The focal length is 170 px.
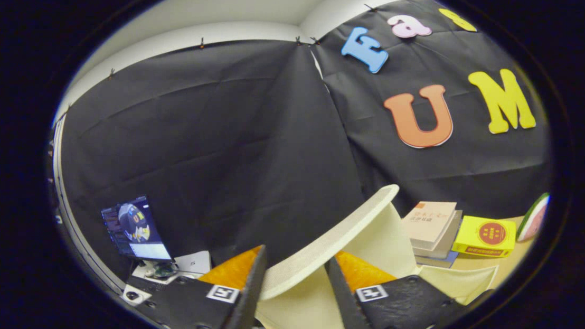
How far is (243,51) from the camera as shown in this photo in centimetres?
77.1

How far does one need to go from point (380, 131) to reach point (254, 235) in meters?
0.926

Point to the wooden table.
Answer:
(492,266)

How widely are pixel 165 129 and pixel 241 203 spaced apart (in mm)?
589

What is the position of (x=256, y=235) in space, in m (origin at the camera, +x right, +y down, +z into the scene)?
(-0.193, 0.428, 0.812)

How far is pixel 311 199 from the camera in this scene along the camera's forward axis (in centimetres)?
87.7

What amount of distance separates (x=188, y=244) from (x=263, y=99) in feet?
3.273

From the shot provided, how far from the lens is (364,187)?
949 mm

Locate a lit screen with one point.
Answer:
(135, 229)

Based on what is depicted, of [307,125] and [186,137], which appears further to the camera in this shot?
[307,125]

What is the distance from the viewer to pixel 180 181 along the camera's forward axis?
68.9cm

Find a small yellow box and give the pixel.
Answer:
(487,236)

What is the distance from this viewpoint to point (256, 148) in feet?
2.819

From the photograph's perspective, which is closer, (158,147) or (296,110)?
(158,147)

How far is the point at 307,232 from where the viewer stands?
2.792ft

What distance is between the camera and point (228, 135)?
782mm

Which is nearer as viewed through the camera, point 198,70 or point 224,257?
point 198,70

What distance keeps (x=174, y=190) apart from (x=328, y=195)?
31.76 inches

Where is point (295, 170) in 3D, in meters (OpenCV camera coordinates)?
(0.017, 0.037, 0.871)

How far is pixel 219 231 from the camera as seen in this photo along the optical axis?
0.770 m
